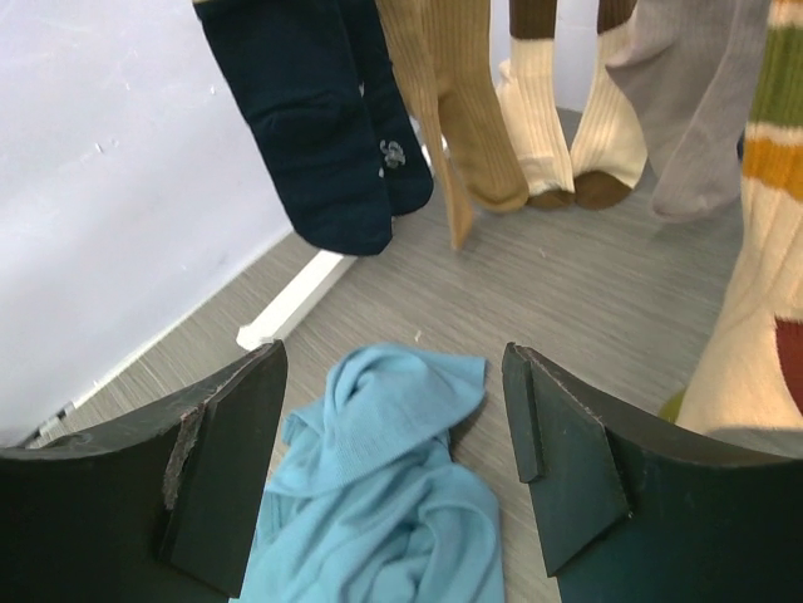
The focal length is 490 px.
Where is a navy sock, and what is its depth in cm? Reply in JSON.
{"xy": [282, 55], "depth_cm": 28.6}
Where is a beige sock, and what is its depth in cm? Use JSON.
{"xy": [609, 150], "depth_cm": 46.3}
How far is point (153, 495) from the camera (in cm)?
7.4
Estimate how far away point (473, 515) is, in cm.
28.9
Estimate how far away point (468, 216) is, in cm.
48.5
